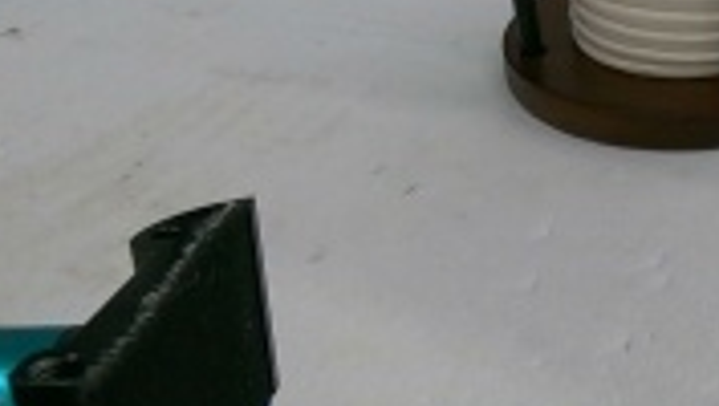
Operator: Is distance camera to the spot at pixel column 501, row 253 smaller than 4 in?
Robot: no
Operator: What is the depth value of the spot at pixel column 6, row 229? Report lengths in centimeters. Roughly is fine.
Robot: 26 cm
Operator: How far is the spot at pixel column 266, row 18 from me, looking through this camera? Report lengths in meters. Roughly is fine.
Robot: 0.35 m
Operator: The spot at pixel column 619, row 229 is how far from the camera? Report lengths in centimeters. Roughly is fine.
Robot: 20 cm
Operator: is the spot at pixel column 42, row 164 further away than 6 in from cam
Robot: yes
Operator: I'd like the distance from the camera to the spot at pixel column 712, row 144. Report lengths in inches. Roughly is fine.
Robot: 9 in
